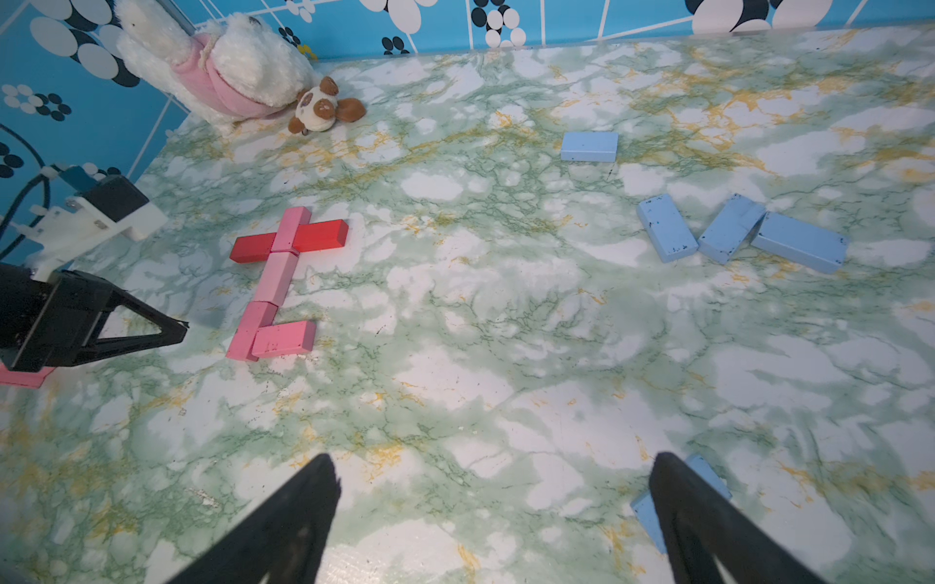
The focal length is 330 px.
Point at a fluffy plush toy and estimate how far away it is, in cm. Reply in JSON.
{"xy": [319, 108], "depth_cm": 46.4}
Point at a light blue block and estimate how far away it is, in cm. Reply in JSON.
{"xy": [806, 244], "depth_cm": 27.5}
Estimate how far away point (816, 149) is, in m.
0.33
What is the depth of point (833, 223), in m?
0.29
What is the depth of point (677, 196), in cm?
33.3
